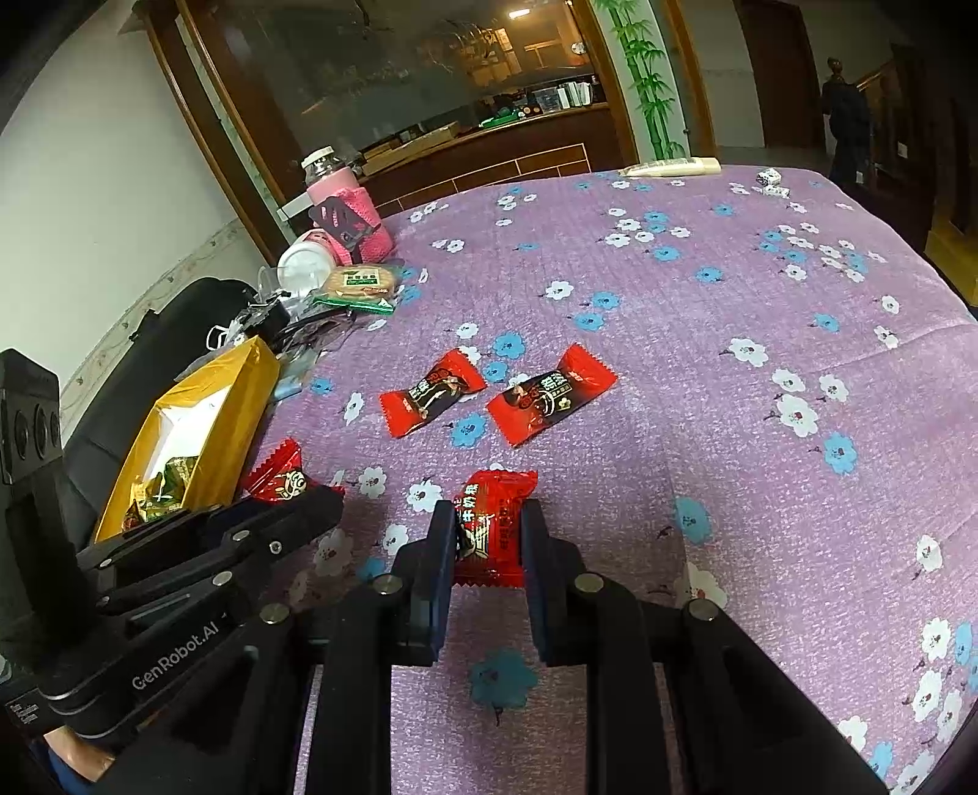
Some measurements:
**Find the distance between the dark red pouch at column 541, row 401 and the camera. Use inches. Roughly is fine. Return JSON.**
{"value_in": 7}

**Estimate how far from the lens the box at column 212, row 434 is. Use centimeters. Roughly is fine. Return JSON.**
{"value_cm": 23}

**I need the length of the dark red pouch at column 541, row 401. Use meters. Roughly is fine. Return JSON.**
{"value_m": 0.07}

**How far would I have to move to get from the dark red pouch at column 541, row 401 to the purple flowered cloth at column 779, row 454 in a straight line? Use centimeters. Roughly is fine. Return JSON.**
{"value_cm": 12}

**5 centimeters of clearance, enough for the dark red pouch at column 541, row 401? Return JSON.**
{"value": true}

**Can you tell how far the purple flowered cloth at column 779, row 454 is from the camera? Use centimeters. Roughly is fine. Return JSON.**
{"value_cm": 13}

